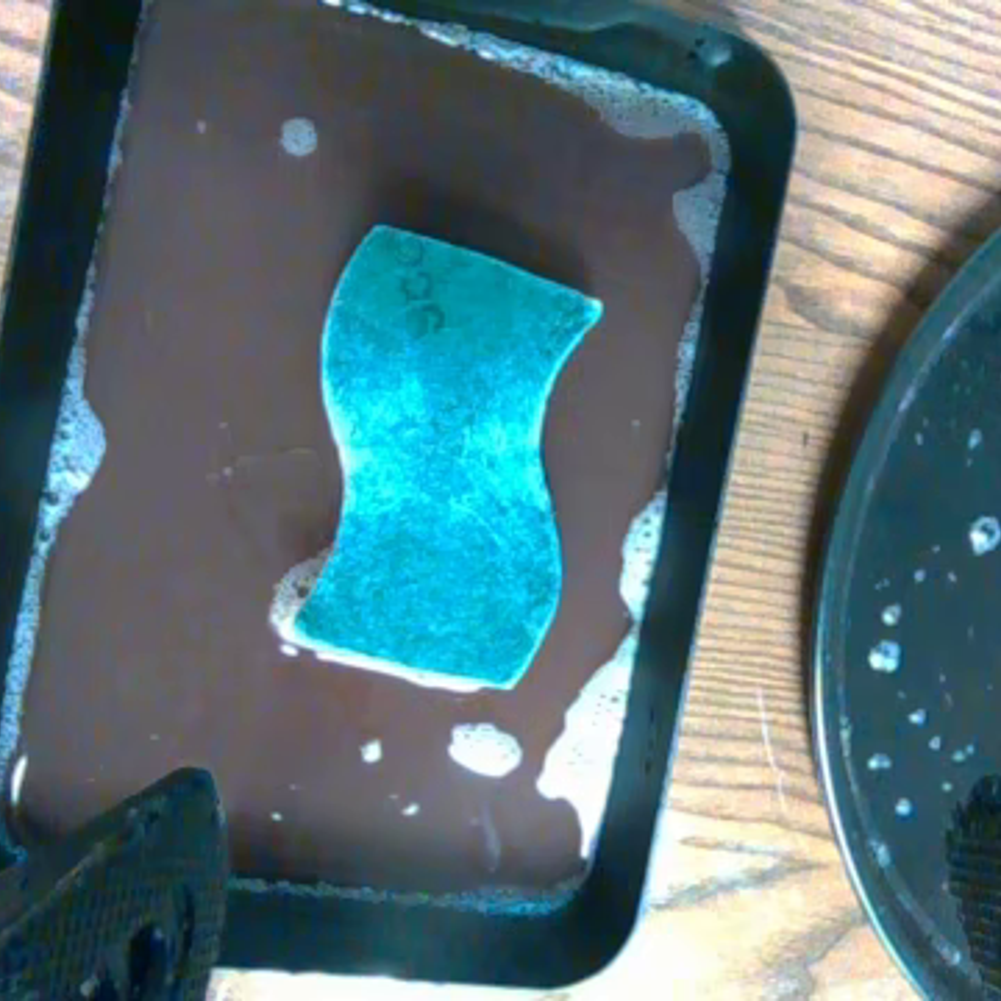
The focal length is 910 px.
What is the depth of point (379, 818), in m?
0.274
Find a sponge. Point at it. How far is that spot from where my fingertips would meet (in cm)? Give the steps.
Where the fingertips would meet: pixel (580, 820), depth ~ 9.5 cm
Sponge: pixel (437, 457), depth ~ 24.8 cm
Ahead = object depth - fingertip depth = 24.8 - 9.5 = 15.3 cm
Right of the fingertips ~ -4.0 cm
Down from the fingertips ~ -4.6 cm
Straight-line distance = sqrt(ahead**2 + right**2 + down**2) = sqrt(15.3**2 + (-4.0)**2 + (-4.6)**2) = 16.5 cm
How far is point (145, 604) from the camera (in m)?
0.256
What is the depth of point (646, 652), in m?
0.286
